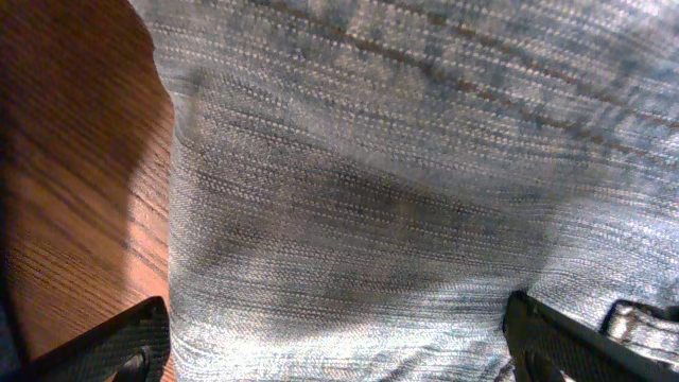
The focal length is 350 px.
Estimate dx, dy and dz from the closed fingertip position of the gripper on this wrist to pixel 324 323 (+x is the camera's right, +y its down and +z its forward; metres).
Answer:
(-0.003, 0.003, 0.001)

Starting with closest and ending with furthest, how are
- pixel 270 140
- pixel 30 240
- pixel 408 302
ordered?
pixel 270 140 < pixel 408 302 < pixel 30 240

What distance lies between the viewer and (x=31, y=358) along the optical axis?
130mm

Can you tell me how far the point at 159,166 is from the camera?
112 mm

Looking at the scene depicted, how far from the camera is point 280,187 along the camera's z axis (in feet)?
0.273

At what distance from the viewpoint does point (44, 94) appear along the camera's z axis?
0.110 meters

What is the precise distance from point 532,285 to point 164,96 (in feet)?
0.410

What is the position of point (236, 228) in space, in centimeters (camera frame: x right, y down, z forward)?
(-2.6, 0.9, 8.4)

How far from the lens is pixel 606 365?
0.061 m

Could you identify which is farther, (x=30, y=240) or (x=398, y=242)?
(x=30, y=240)

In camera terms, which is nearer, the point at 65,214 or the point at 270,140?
the point at 270,140

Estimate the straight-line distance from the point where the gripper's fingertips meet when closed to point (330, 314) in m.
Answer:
0.002

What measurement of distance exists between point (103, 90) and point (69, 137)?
0.020 meters

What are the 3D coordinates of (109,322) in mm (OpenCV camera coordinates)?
(-52, 29, 76)

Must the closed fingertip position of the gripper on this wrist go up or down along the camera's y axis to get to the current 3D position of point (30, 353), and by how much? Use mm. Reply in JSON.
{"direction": "down", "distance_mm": 28}

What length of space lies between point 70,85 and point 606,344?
0.514 feet

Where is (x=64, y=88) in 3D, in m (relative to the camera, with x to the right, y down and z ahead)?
(-0.088, -0.033, 0.109)

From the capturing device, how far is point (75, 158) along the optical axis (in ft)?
0.373

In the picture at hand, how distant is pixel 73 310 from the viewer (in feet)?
0.414

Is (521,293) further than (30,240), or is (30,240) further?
(30,240)

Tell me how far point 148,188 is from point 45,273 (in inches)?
2.11

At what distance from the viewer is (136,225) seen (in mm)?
118

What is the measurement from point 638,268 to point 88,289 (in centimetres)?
17.8

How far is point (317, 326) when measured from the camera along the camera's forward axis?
9.6 centimetres

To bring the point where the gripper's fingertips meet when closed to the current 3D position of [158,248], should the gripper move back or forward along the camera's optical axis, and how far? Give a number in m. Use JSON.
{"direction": "forward", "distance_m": 0.024}

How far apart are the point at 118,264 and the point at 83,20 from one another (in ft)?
0.263

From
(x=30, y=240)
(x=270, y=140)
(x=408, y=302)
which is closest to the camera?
(x=270, y=140)
